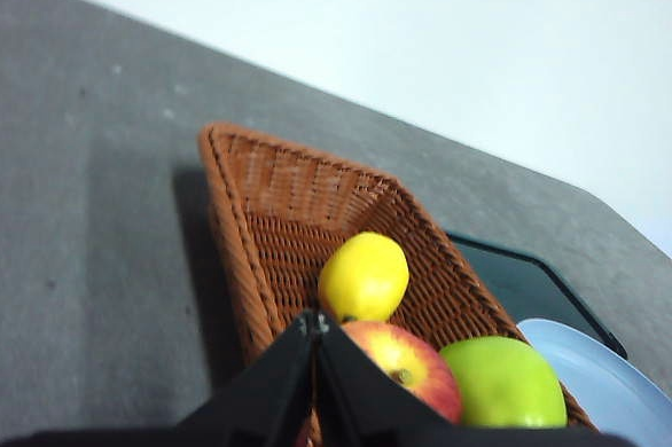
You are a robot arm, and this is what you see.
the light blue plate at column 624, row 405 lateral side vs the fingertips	Right
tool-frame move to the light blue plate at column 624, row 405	Right: 26.7 cm; down: 23.5 cm; forward: 26.3 cm
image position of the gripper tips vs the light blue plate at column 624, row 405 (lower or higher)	Higher
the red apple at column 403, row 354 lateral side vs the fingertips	Right
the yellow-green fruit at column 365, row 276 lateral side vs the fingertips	Right
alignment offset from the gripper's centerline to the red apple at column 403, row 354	Right: 4.0 cm; down: 7.0 cm
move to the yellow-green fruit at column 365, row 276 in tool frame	Right: 3.0 cm; down: 7.0 cm; forward: 17.8 cm
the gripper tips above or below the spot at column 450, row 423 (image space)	Above
